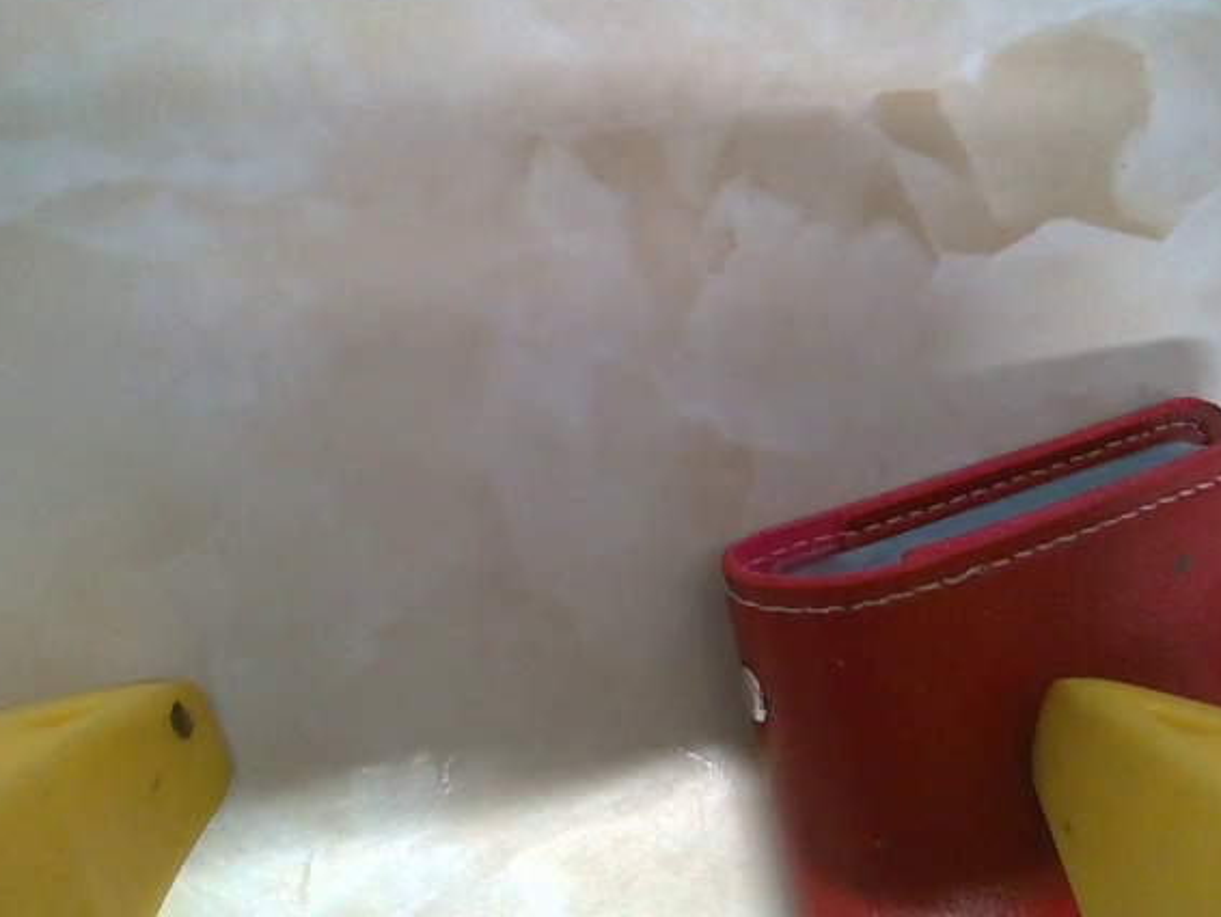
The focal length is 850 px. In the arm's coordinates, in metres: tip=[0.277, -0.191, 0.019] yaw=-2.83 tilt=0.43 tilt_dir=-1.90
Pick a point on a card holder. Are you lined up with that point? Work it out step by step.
Card holder: pixel (1010, 616)
Where the gripper would land: (595, 683)
Error right in the image ≈ 0.043 m
Error up in the image ≈ 0.012 m
Image right, in the arm's axes = (cos(yaw), sin(yaw)) = (cos(-2.83), sin(-2.83)) = (-0.952, -0.307)
Image up, in the arm's axes = (-sin(yaw), cos(yaw)) = (0.307, -0.952)
Move = error right × image right + error up × image up = 0.043 × (-0.952, -0.307) + 0.012 × (0.307, -0.952) = (-0.037, -0.025) m
New position = tip + move = (0.277, -0.191) + (-0.037, -0.025) = (0.240, -0.216) m
Distance to move = √((-0.037)² + (-0.025)²) = 0.045 m
Lined up (within 0.02 m)? 0.045 ≥ 0.02, so no
